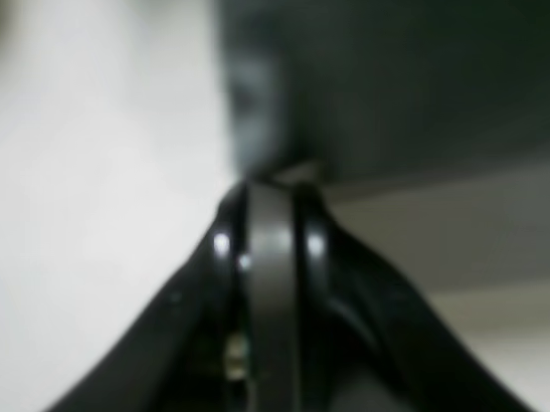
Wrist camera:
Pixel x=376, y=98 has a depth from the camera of 10.9 cm.
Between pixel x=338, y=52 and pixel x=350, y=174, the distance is 2.4 cm.
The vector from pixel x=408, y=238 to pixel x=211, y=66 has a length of 5.4 cm.
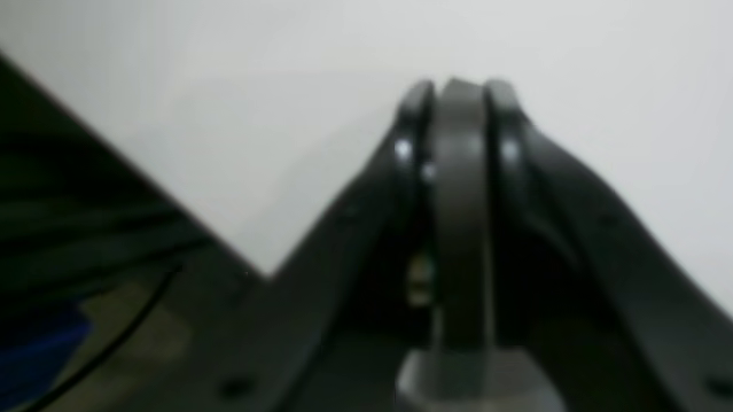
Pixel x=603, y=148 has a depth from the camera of 11.3 cm.
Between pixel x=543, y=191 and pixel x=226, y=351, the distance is 4.5 cm.
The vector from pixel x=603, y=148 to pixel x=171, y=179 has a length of 8.5 cm.
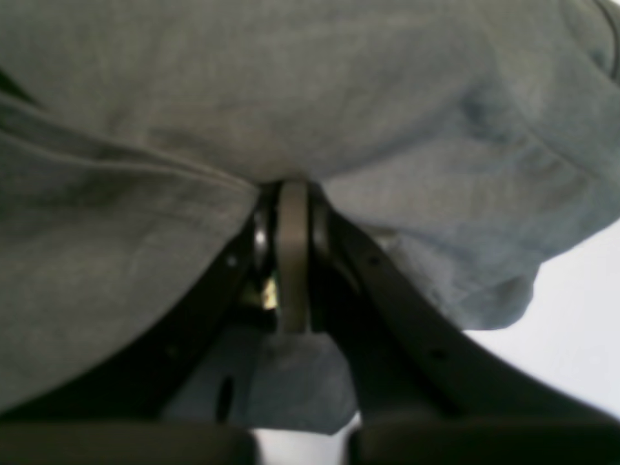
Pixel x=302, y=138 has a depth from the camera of 10.8 cm.
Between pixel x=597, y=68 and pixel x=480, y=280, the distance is 8.9 cm.
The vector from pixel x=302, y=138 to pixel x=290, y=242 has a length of 3.4 cm.
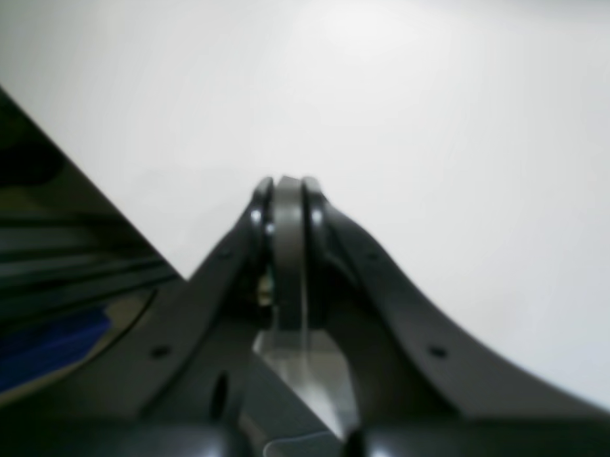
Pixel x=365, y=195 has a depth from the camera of 11.9 cm.
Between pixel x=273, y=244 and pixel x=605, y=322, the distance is 10.9 cm.
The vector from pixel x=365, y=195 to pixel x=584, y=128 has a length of 6.8 cm.
